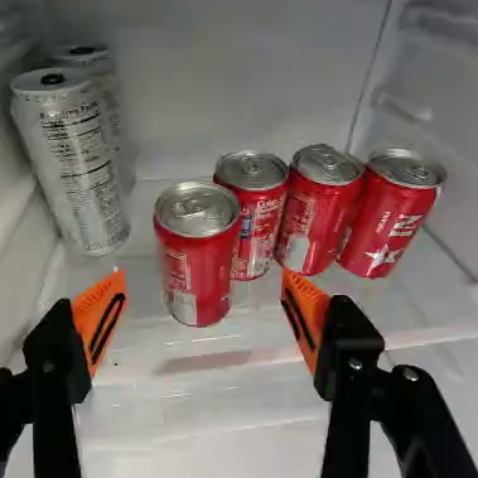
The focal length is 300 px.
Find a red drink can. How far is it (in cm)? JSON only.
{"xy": [255, 174], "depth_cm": 22.0}
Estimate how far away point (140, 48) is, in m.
0.317
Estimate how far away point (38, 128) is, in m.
0.209
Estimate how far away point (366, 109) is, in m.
0.380
